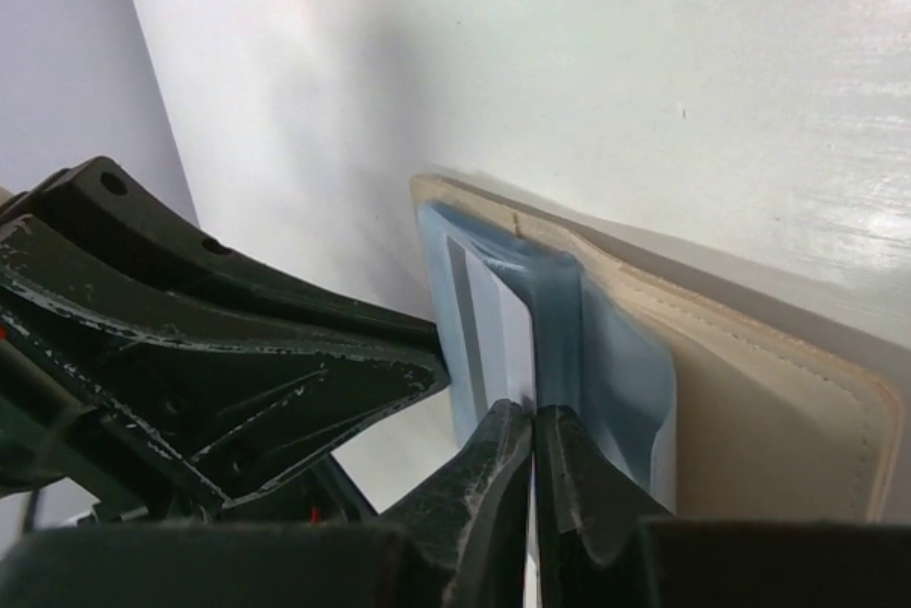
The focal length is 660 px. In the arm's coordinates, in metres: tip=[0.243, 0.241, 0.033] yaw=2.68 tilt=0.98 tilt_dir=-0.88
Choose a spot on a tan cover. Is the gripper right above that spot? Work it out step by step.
Tan cover: pixel (773, 387)
Going straight down, the gripper lands at: (543, 412)
Gap right in the picture ≈ 0.044 m
Gap up in the picture ≈ 0.025 m
Picture right, in the arm's axes = (cos(yaw), sin(yaw)) = (cos(2.68), sin(2.68)) = (-0.895, 0.445)
Picture up, in the arm's axes = (-sin(yaw), cos(yaw)) = (-0.445, -0.895)
Move = gap right · picture right + gap up · picture up = 0.044 · (-0.895, 0.445) + 0.025 · (-0.445, -0.895) = (-0.051, -0.003) m
Target = tip + move = (0.243, 0.241) + (-0.051, -0.003) = (0.192, 0.238) m
Length of the move = √((-0.051)² + (-0.003)²) = 0.051 m
Lined up (within 0.02 m)? 0.051 ≥ 0.02, so no
